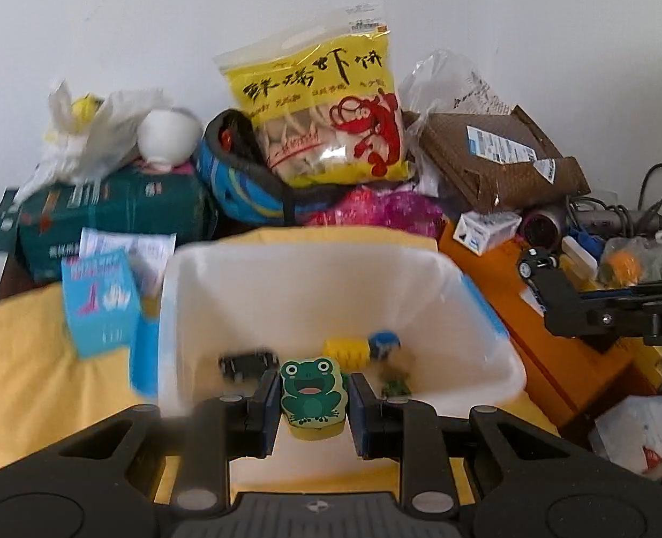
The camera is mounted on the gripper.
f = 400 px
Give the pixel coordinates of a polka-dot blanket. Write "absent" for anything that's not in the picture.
absent
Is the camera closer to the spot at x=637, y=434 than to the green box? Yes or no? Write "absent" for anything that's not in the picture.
yes
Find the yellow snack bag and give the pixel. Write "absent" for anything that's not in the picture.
x=319, y=110
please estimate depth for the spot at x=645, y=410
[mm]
349 millimetres
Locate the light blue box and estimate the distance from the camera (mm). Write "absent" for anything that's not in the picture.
x=99, y=303, 357 millimetres
